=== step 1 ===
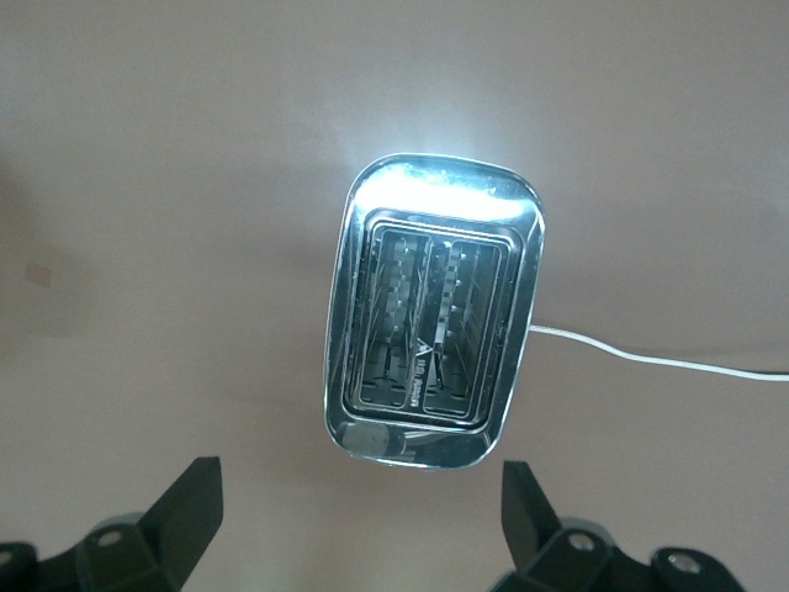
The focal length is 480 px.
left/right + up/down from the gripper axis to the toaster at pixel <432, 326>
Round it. The move is 4 centimeters right and 1 centimeter up.
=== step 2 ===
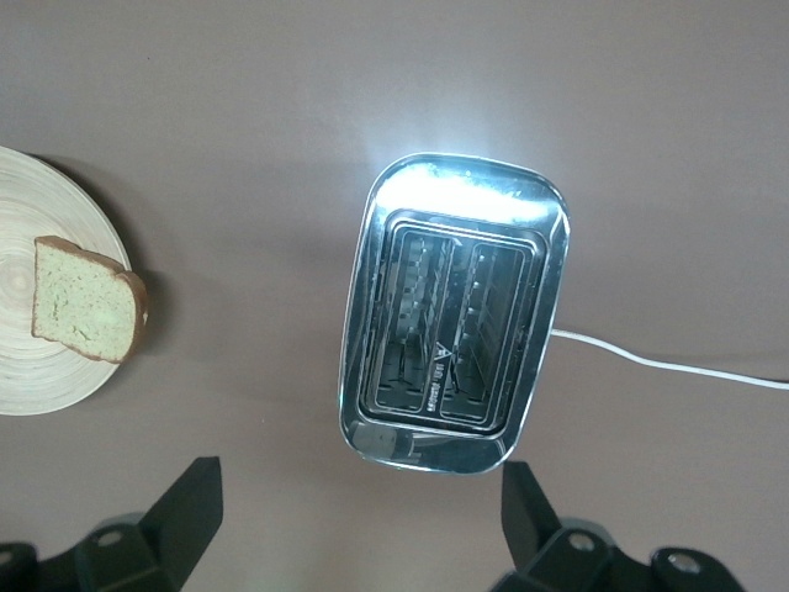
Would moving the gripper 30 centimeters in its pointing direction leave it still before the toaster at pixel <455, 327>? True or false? false
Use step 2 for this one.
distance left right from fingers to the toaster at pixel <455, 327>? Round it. Maybe 6 centimeters right.
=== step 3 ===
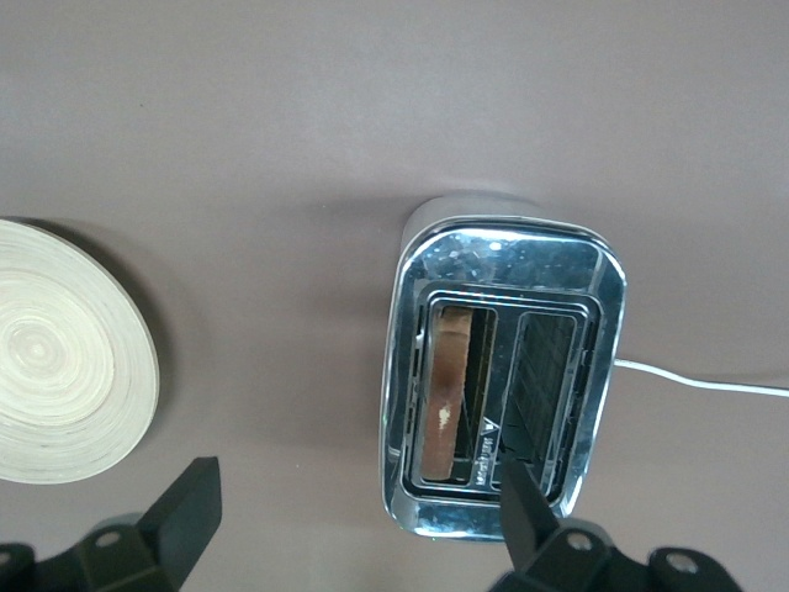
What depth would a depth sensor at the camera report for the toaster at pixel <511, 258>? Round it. It's 30 centimeters away.
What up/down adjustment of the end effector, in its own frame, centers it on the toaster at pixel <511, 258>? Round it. I'd say 7 centimeters up.
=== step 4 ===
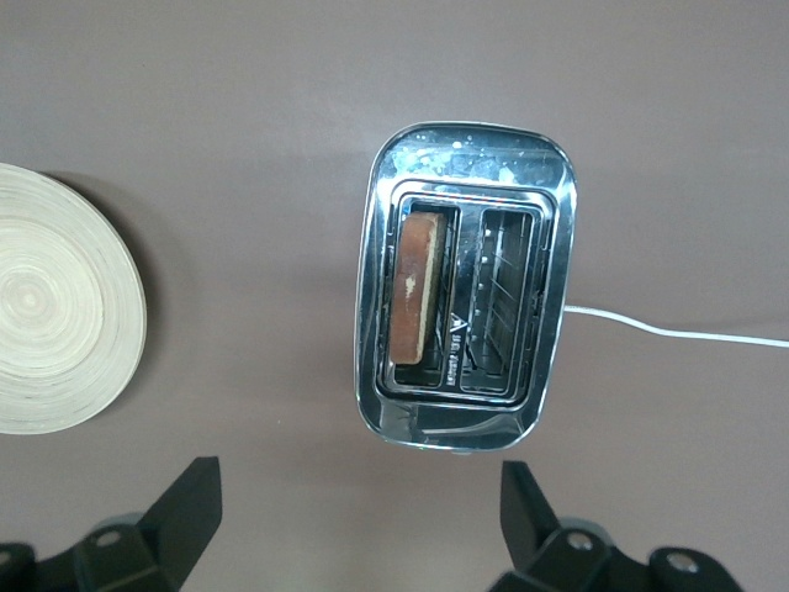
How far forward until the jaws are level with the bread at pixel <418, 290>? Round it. 15 centimeters or so.
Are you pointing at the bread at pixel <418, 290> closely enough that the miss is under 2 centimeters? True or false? false
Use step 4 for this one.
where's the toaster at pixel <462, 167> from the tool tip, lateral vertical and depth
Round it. The move is 6 centimeters right, 13 centimeters up and 19 centimeters forward.
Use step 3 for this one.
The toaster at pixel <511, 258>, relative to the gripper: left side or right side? Right, as far as I can tell.
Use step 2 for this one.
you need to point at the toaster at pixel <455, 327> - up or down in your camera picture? The gripper should go up.
